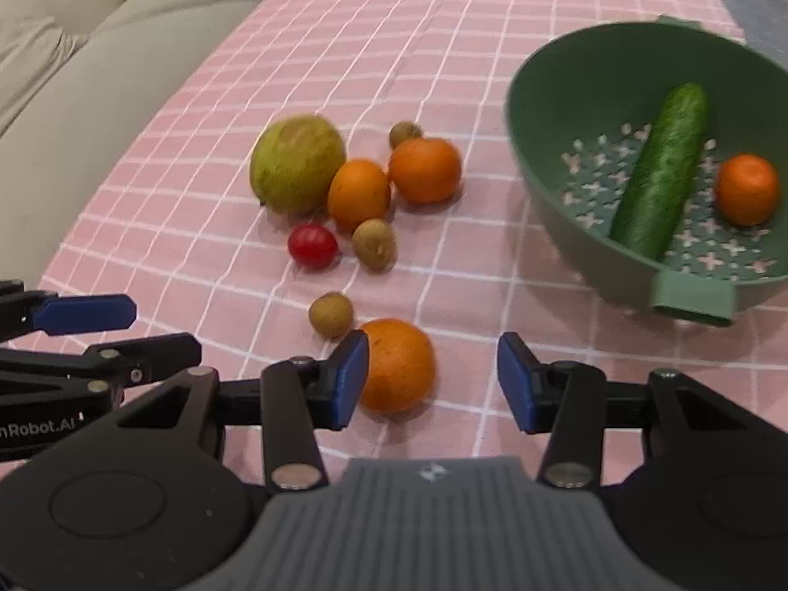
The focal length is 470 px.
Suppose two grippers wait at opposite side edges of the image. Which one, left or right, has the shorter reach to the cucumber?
right
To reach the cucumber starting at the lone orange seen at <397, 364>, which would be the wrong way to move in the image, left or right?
left
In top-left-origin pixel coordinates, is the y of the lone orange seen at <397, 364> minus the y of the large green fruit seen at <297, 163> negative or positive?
positive
